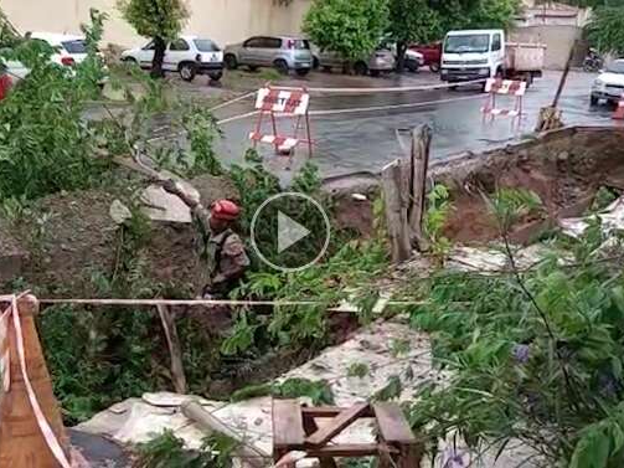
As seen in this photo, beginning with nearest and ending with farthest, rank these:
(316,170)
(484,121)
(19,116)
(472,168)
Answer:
1. (19,116)
2. (316,170)
3. (472,168)
4. (484,121)

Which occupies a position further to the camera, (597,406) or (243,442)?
(243,442)

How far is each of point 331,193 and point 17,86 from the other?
13.4 ft

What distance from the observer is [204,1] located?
3354 centimetres

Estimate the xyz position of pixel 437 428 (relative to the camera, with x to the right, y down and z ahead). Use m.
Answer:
(0.43, 0.67, 3.12)

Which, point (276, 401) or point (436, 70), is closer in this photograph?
point (276, 401)

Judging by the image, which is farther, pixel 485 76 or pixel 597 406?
pixel 485 76

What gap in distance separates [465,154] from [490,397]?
1146 centimetres

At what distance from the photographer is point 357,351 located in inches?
246

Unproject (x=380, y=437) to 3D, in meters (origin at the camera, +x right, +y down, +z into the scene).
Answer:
(0.22, 0.65, 2.88)

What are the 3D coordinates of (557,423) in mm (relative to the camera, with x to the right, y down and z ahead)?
(802, 620, 2967)

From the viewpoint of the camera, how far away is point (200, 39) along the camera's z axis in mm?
29545

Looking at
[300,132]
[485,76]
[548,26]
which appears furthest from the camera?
[548,26]

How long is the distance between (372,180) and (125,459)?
24.1 ft

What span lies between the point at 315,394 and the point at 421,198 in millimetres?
3710

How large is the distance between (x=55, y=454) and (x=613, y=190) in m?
13.5

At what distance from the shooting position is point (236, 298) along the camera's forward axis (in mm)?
7499

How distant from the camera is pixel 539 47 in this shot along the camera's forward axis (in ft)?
114

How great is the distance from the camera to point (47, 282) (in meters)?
7.00

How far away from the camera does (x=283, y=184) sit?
10.5 m

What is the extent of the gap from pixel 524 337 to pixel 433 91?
29.7 m

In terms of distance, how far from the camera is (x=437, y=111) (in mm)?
24495

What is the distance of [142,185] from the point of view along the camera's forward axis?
814 centimetres
